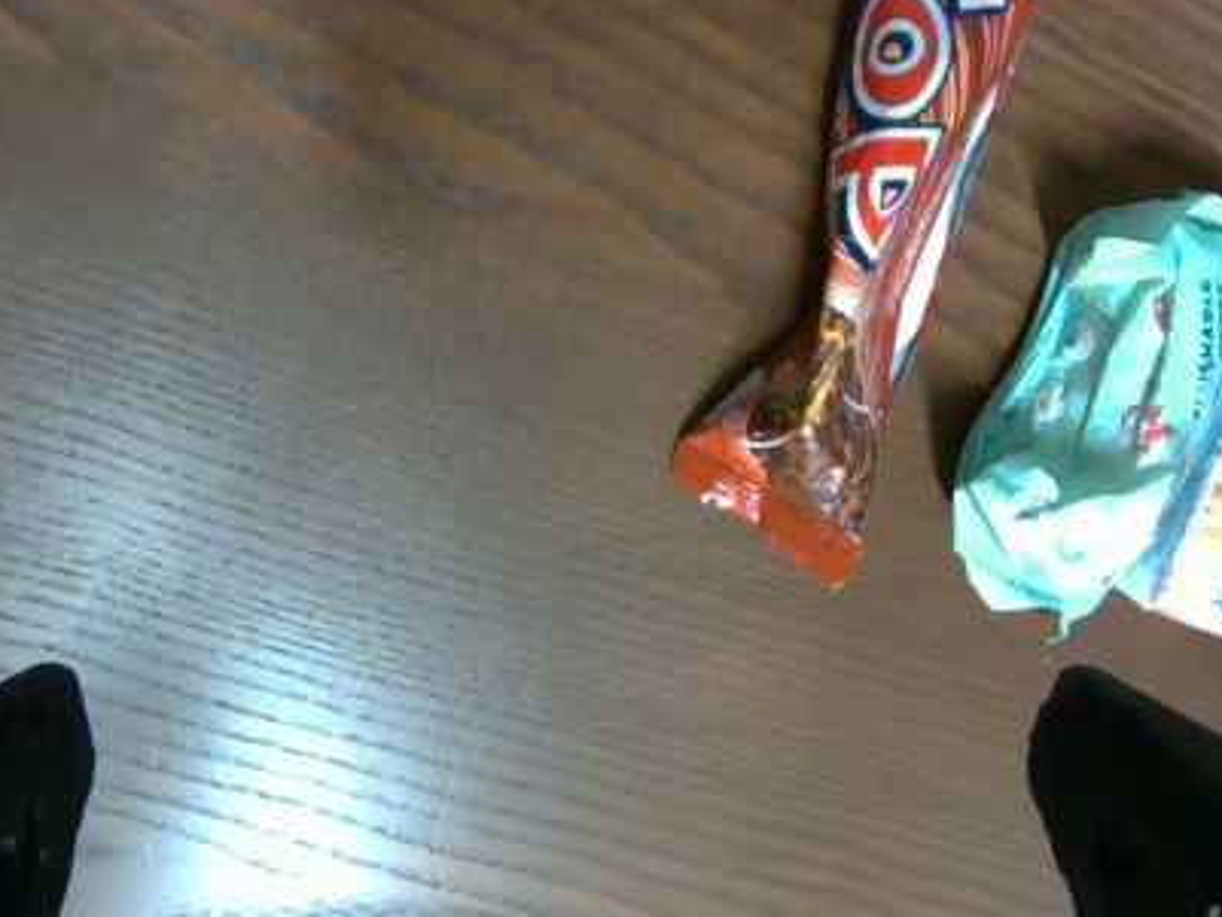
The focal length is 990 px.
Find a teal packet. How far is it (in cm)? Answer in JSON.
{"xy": [1083, 440], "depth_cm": 24.5}
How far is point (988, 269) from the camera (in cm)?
26.4
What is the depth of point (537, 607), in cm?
26.1
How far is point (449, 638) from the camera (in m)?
0.258
